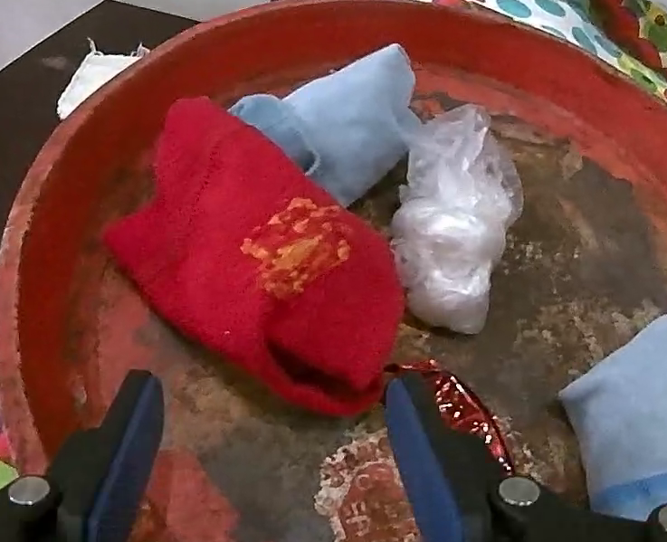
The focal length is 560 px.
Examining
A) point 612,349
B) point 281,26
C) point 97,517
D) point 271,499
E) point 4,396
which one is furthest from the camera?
point 281,26

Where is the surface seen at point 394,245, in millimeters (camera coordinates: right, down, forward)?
(21, -9, 193)

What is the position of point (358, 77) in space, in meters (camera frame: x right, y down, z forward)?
(0.011, -0.077, 0.214)

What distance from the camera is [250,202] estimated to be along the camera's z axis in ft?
0.526

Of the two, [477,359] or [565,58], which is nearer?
[477,359]

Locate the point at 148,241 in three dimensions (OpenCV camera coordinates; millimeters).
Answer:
(-64, -10, 186)

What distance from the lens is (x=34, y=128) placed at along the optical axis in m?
0.446

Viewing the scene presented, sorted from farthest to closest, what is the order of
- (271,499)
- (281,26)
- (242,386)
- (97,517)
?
1. (281,26)
2. (242,386)
3. (271,499)
4. (97,517)

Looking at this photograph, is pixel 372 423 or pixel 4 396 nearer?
pixel 4 396

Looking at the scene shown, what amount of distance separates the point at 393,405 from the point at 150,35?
557 millimetres

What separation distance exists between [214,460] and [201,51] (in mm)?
179

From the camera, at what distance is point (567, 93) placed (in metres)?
0.284

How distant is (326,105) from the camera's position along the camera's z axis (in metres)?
0.209

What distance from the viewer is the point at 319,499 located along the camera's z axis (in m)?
0.159

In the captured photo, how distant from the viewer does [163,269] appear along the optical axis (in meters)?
0.181

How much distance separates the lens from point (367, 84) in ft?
0.695

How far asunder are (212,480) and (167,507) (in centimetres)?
1.6

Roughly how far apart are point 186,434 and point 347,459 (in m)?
0.051

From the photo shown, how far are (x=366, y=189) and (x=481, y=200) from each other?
0.159 feet

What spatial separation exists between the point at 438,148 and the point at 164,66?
0.124 m

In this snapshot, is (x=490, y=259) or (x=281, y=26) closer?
(x=490, y=259)

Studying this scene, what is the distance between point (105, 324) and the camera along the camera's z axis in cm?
18.3

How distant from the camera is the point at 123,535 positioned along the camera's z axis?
80 millimetres
